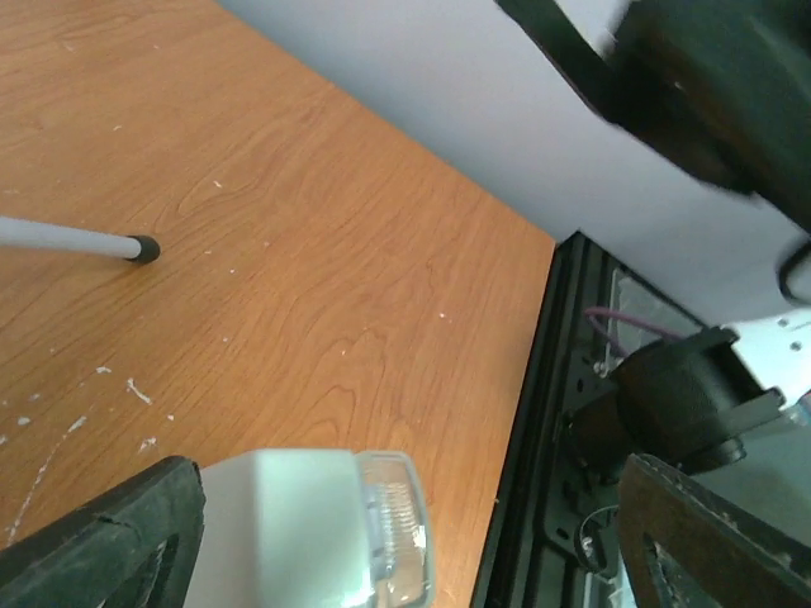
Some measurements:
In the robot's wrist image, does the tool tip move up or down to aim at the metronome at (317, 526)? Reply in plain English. In my own camera frame, to point at the metronome at (317, 526) I have to go down.
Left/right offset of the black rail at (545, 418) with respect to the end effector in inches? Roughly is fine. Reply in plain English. The side-to-side move that centers the gripper on the black rail at (545, 418) is 5 inches right.
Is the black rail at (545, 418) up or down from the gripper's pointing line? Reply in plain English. In the end effector's frame, the vertical direction toward the black rail at (545, 418) is down.
